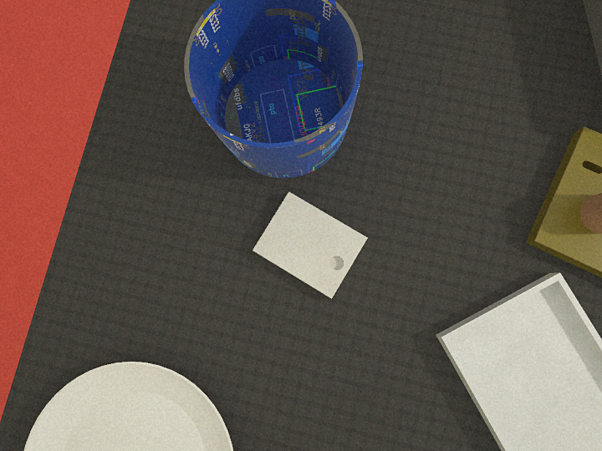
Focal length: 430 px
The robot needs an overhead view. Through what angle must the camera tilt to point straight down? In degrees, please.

8

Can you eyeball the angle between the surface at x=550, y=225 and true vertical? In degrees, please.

90

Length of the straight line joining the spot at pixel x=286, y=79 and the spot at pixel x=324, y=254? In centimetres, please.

17

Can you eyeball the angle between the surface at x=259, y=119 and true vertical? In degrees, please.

90

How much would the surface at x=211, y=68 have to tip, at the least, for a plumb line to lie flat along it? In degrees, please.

2

